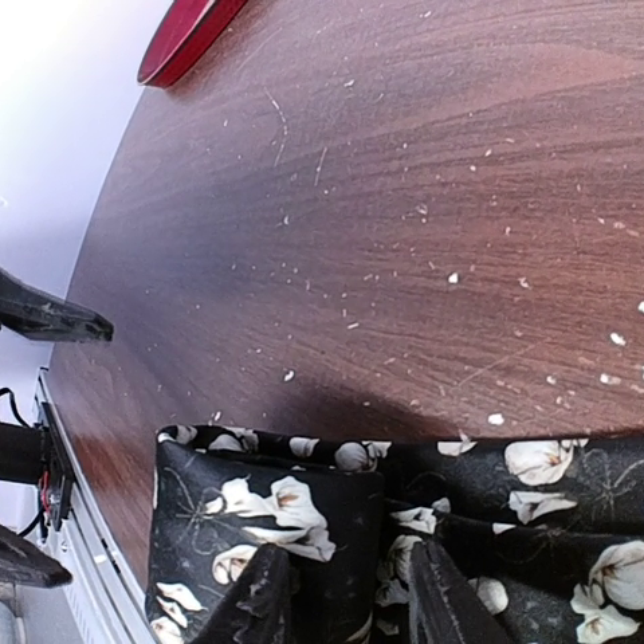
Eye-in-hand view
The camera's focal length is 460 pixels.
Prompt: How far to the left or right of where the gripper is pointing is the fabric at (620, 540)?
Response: Right 2.1 inches

